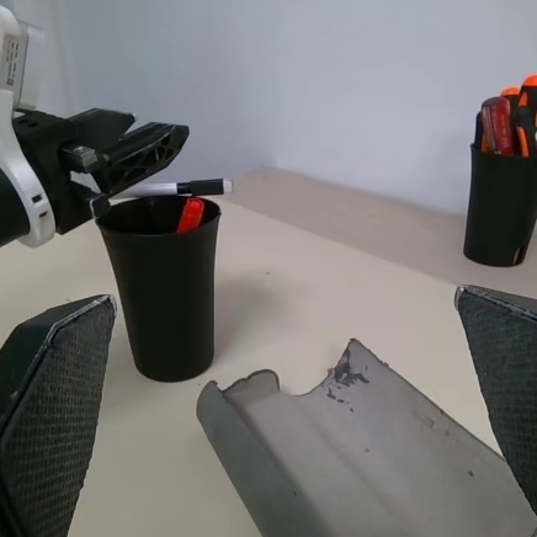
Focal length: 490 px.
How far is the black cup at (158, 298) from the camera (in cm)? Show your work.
True size ≈ 12.3 cm
Edge pixels: (158, 197), (158, 379)
Size in pixels = 379 - 197 = 182 px
Distance = focal length * true size / size in pixels = 490 * 12.3 / 182 = 33.1 cm
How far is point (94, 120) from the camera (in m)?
0.265
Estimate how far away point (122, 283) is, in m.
0.300
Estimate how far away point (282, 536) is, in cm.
21.5
